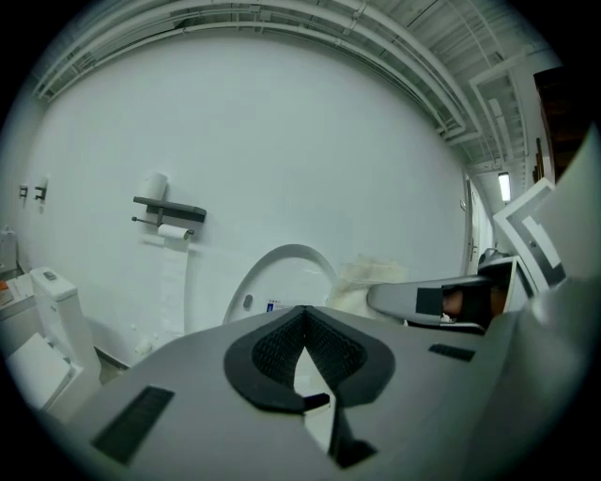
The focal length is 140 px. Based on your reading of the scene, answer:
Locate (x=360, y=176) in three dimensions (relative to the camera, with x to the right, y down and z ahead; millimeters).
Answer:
(300, -329, 661)

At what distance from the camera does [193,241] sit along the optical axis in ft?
1.54

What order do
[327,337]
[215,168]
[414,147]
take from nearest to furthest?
1. [327,337]
2. [215,168]
3. [414,147]

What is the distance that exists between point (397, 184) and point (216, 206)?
0.98 meters

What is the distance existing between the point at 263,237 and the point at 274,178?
247 mm

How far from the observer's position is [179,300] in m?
0.40

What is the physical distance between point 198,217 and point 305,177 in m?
0.46

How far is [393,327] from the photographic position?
69 mm

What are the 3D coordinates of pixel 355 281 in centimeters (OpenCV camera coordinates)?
(5.5, 4.3, 13.7)

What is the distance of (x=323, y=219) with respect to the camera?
60.8cm

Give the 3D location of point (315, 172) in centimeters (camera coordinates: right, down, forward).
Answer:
(5.9, -30.2, 59.4)

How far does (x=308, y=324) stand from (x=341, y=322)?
0.03 m

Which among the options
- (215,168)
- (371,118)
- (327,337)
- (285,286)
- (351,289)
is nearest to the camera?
(327,337)

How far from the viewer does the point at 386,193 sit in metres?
0.71

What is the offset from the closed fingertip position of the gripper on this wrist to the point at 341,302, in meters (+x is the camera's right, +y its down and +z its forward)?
(0.034, 0.012, 0.029)

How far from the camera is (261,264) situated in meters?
0.39

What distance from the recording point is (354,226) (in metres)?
0.65

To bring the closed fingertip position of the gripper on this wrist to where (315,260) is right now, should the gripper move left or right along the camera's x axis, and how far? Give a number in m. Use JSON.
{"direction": "right", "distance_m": 0.036}

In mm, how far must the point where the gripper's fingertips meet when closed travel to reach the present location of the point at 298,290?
339

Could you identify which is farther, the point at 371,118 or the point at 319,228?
the point at 371,118

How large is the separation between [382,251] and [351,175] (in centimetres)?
43.5

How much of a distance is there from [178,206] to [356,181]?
75.4 cm

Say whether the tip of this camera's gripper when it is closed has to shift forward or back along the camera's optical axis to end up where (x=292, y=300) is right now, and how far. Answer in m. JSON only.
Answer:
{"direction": "forward", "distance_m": 0.309}

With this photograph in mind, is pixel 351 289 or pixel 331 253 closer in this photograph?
pixel 351 289

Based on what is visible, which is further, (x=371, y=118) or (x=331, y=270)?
(x=371, y=118)

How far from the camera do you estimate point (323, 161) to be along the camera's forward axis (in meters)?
0.60

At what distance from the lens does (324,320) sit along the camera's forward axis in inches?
3.31
